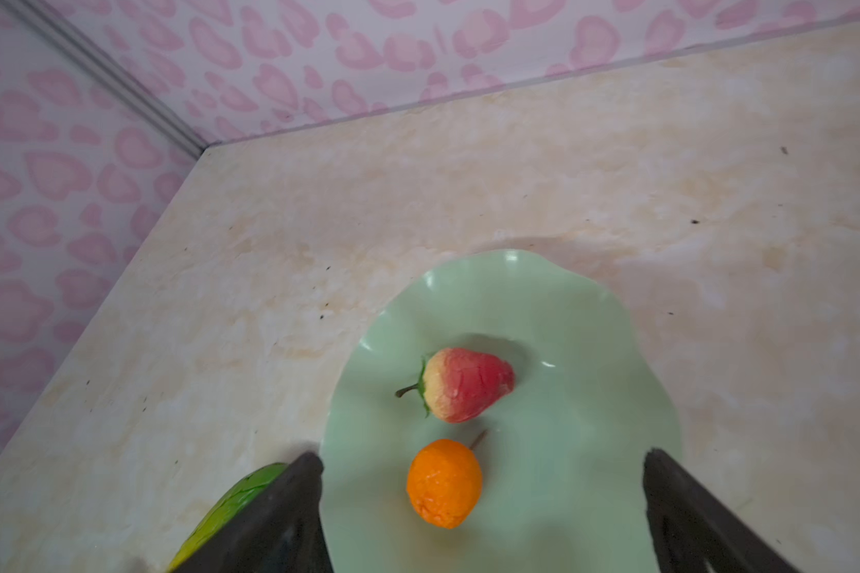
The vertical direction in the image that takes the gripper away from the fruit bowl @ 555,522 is up.
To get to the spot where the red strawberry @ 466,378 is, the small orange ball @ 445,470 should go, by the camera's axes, 12 millimetres to the right, 49 millimetres up and 22 millimetres forward.
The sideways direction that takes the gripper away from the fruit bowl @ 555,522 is left.
